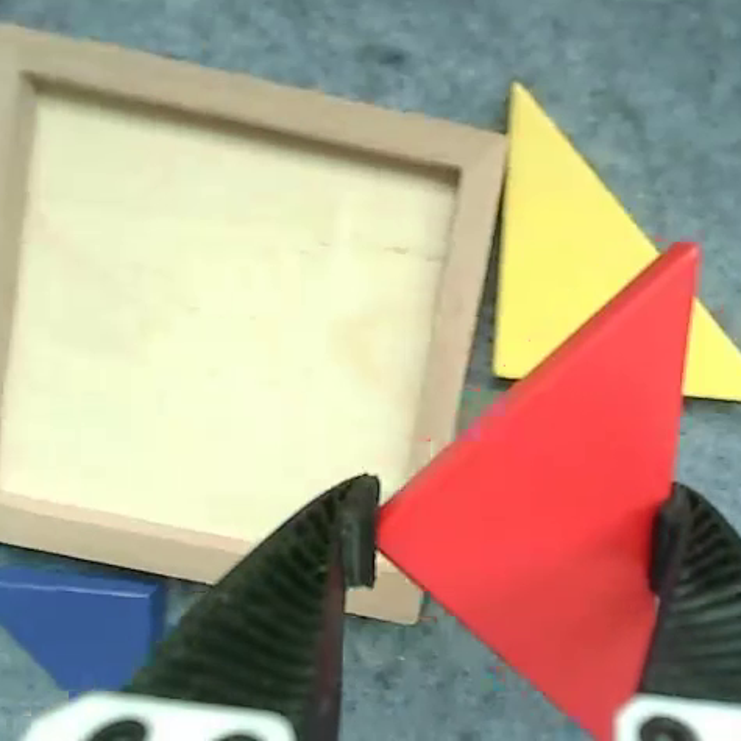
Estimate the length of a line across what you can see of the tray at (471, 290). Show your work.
Physical size ≈ 12.0 cm
Opposite edges: (148, 570), (247, 76)
Size in the image = √((247 − 148)² + (570 − 76)²) = 504 px
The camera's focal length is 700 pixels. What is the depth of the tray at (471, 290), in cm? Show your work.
Depth = focal length × physical size ÷ size in the image = 700 × 12.0 ÷ 504 = 16.7 cm
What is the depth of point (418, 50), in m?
0.170
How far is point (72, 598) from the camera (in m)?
0.173
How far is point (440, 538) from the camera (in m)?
0.114
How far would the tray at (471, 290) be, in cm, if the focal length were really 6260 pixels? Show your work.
Depth = focal length × physical size ÷ size in the image = 6260 × 12.0 ÷ 504 = 149.0 cm
